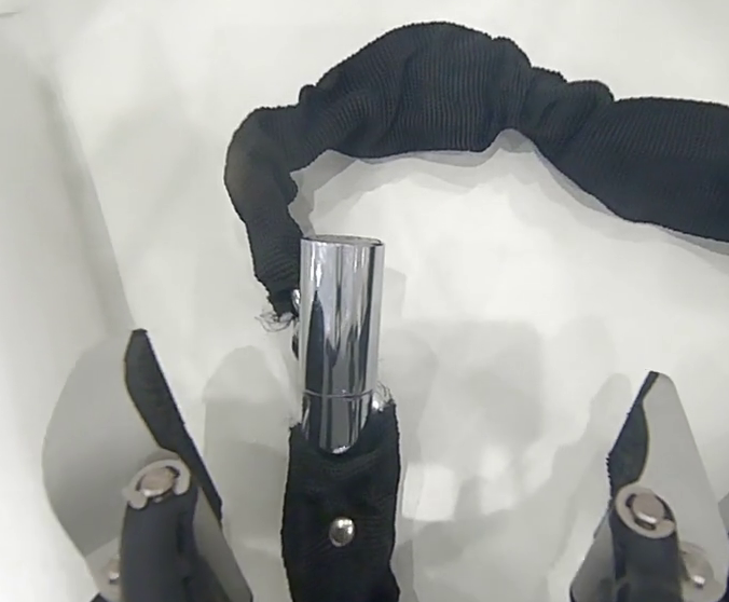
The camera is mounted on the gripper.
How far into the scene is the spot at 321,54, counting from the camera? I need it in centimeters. The camera is 17.9 cm from the spot at 321,54.
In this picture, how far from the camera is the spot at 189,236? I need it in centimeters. About 16.8 cm from the camera.
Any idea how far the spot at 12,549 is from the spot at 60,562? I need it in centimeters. About 1.2 cm apart.
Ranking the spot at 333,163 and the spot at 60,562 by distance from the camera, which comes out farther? The spot at 333,163 lies farther out.
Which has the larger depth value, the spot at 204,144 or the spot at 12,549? I think the spot at 204,144.
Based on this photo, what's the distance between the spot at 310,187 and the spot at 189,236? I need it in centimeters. Close to 4.1 cm.
